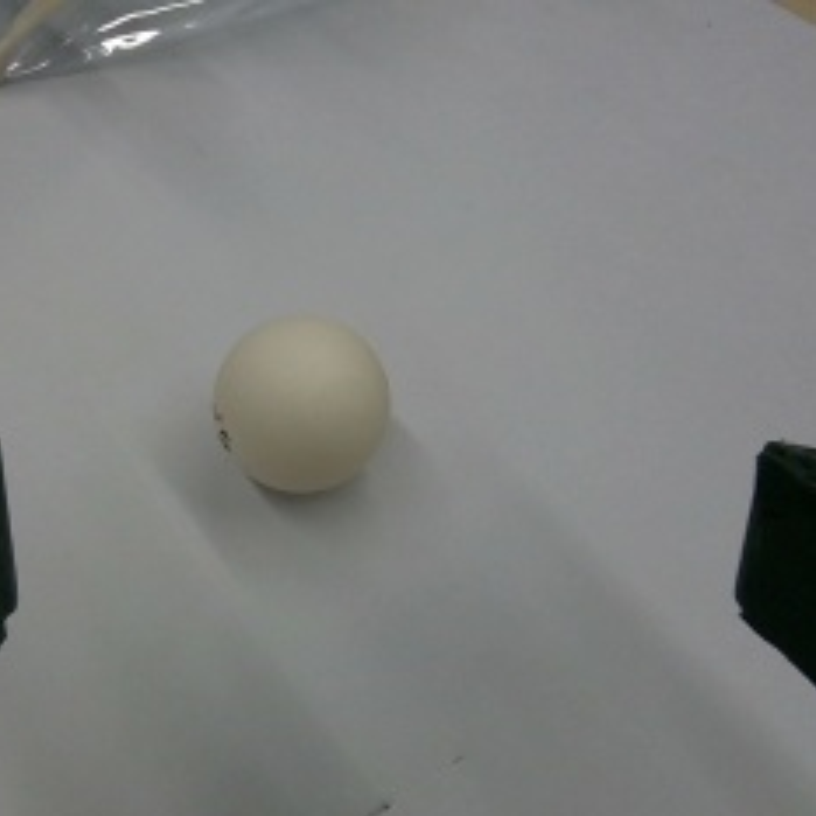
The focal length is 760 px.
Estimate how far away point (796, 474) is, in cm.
8.2
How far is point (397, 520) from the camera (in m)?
0.182
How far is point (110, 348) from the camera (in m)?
0.203
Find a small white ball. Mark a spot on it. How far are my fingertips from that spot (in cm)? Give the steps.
Where the fingertips would meet: at (370, 464), depth ~ 11.2 cm
Small white ball: at (302, 404), depth ~ 15.9 cm
Ahead = object depth - fingertip depth = 15.9 - 11.2 = 4.7 cm
Right of the fingertips ~ -1.0 cm
Down from the fingertips ~ -1.0 cm
Distance = sqrt(ahead**2 + right**2 + down**2) = sqrt(4.7**2 + (-1.0)**2 + (-1.0)**2) = 4.9 cm
